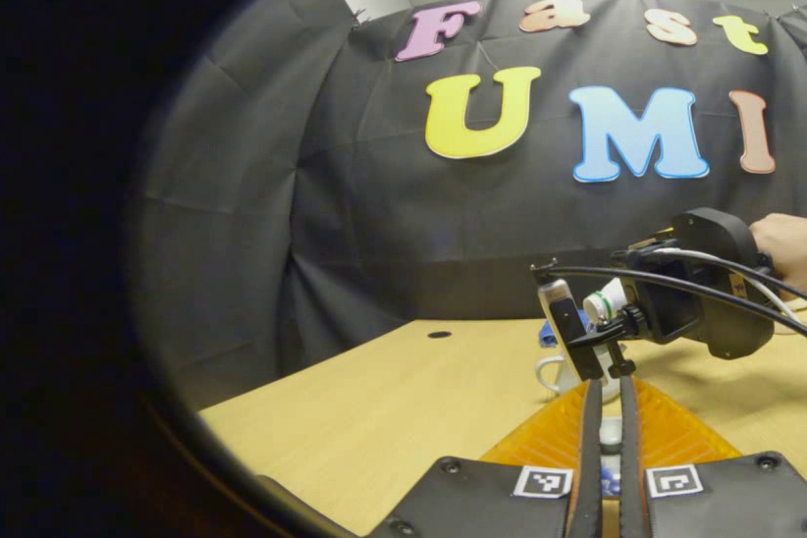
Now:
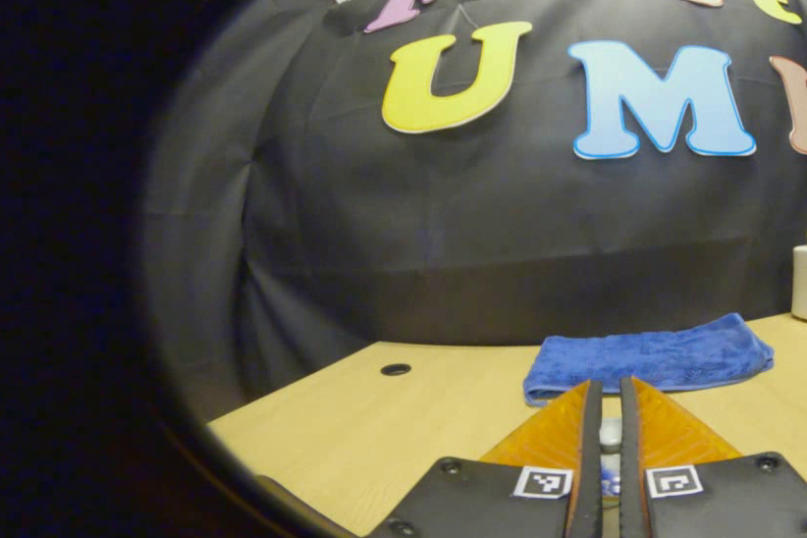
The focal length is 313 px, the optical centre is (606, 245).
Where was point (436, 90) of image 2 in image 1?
[469, 124]
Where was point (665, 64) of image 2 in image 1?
[642, 105]
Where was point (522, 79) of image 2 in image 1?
[535, 117]
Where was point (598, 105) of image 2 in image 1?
[591, 141]
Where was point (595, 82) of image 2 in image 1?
[589, 123]
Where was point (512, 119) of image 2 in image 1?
[528, 148]
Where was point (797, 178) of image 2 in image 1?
[748, 191]
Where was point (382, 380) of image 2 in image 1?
[430, 340]
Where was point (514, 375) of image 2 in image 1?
[531, 333]
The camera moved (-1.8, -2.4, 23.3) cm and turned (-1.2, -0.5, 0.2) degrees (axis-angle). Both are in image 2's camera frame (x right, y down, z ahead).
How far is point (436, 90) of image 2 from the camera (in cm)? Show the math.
Same point in image 1: (469, 124)
Lens distortion: too large to triangulate
Depth ≈ 52.9 cm
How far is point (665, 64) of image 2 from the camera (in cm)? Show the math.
Same point in image 1: (642, 105)
Lens distortion: too large to triangulate
Depth ≈ 57.2 cm
